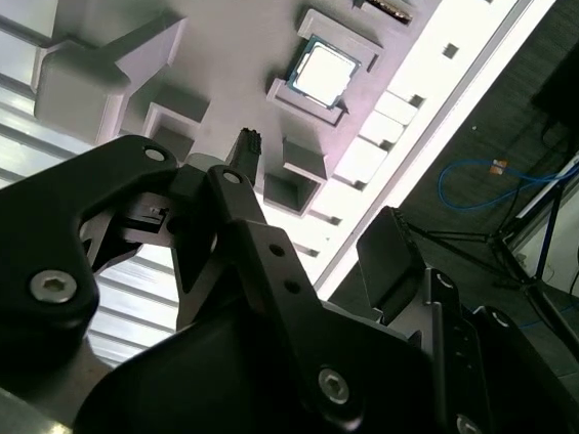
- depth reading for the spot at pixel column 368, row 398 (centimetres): 7.1
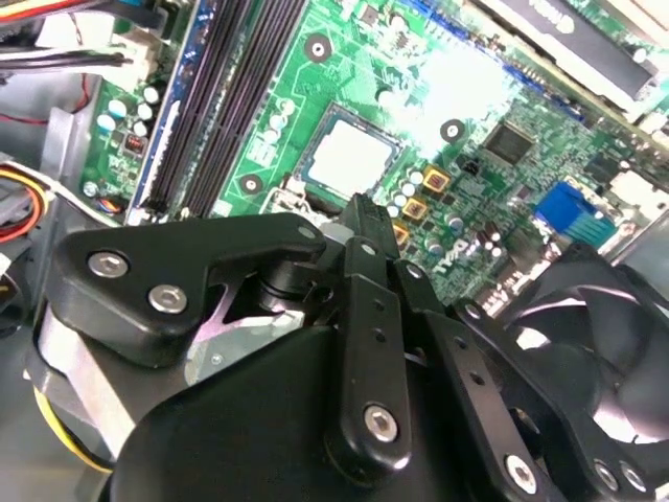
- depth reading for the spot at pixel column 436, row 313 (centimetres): 10.4
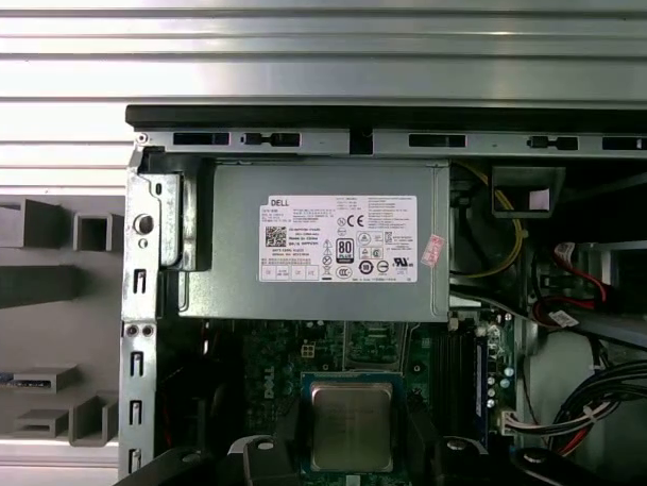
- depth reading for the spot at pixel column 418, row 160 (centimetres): 20.6
